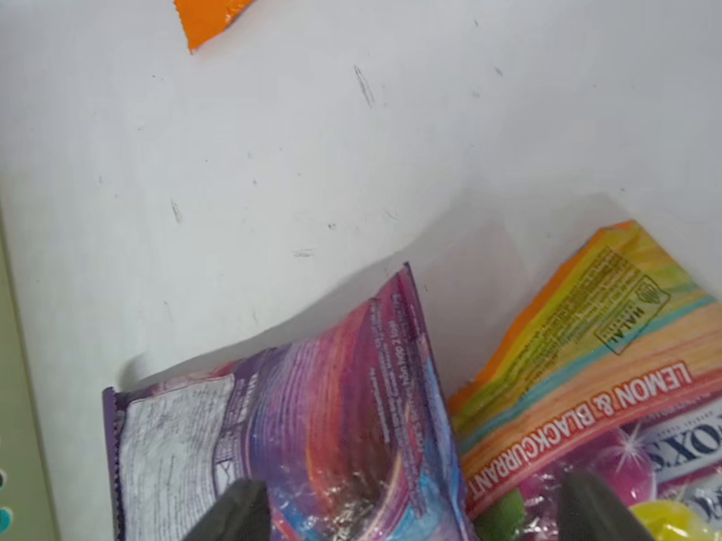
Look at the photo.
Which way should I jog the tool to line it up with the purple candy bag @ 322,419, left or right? left
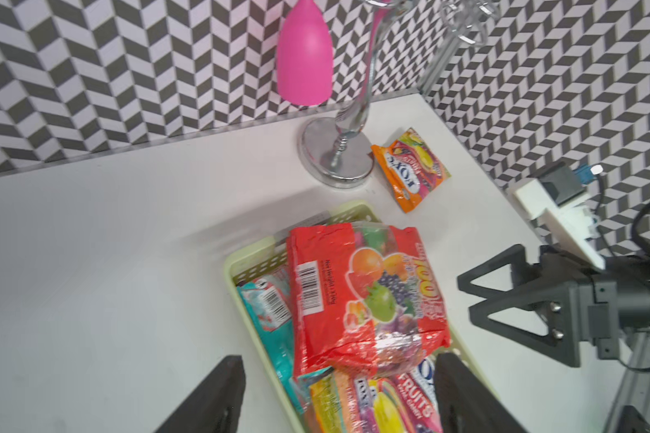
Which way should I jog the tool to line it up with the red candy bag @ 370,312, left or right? right
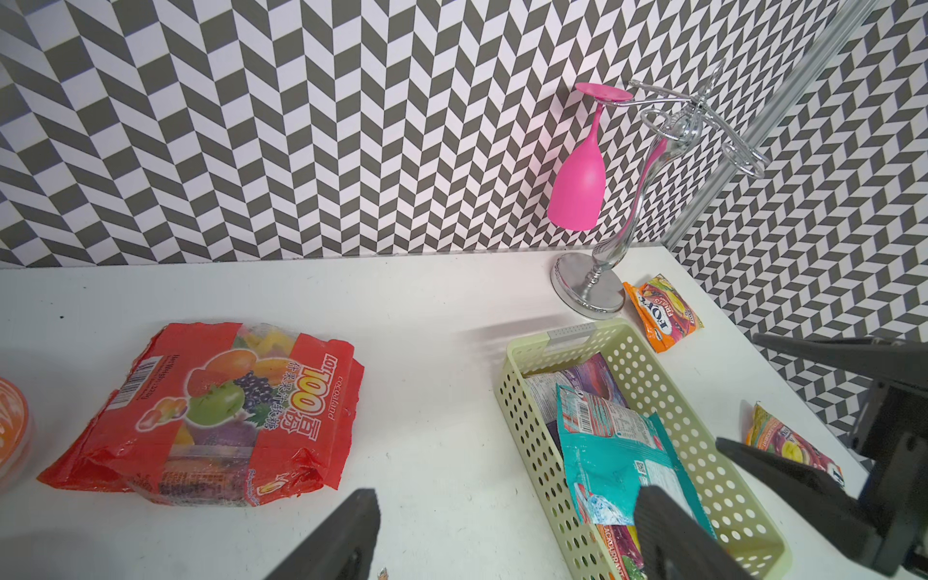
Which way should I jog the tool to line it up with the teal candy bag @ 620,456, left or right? right
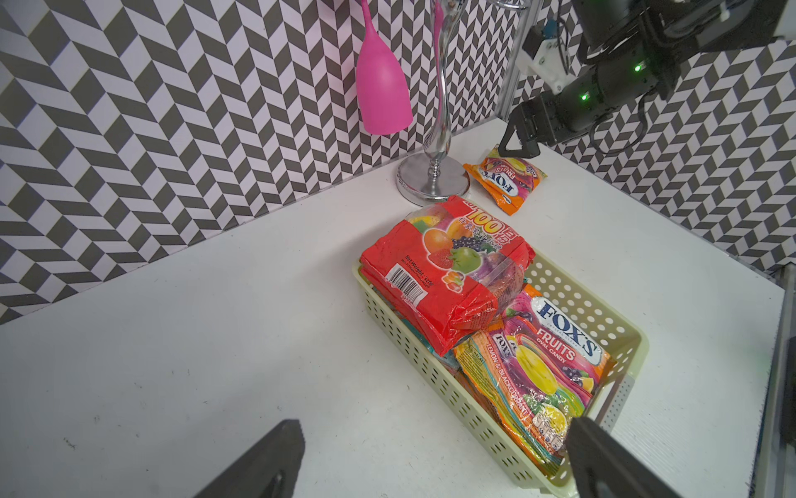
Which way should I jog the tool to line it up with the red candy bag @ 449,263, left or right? right
